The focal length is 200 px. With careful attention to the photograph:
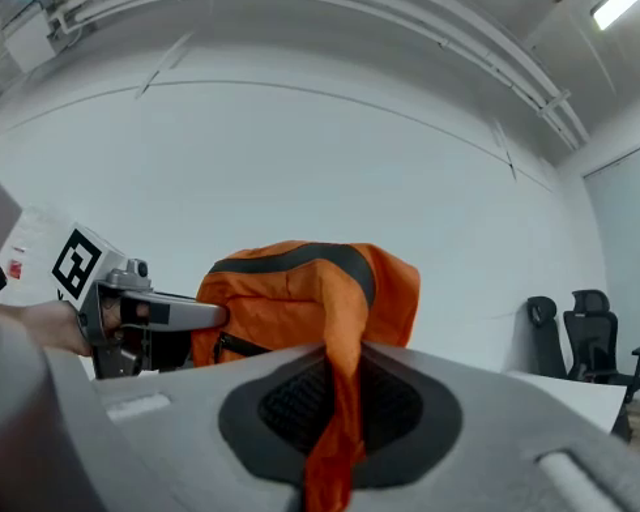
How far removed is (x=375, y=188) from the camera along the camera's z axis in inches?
30.62

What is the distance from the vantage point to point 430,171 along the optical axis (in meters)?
0.850

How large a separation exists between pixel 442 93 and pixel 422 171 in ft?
3.147

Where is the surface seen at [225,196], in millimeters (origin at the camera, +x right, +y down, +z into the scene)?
(-350, -212, 679)

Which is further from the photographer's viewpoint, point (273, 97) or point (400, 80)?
point (400, 80)

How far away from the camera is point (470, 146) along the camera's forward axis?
3.157ft

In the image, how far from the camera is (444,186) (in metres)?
0.850

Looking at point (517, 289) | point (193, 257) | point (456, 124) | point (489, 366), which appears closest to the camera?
point (193, 257)

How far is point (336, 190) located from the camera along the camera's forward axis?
0.749 m

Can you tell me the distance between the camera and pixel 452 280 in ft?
2.492

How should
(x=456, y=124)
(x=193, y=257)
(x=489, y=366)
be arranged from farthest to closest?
(x=456, y=124) → (x=489, y=366) → (x=193, y=257)

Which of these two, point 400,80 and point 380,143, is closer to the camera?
point 380,143

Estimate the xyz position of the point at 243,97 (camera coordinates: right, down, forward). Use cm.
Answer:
(-38.9, -75.4, 77.0)

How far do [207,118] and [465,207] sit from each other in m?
1.338

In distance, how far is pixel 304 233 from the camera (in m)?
0.699

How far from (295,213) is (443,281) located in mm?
673

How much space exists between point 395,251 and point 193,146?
933 mm

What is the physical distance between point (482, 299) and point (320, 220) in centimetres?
86.0

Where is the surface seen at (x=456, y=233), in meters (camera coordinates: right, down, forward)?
(0.649, -0.104, 0.808)

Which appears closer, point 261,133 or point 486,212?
point 261,133

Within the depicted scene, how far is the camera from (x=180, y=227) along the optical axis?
63.6cm

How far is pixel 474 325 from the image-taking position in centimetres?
73.6

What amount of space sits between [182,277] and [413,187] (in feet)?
3.269
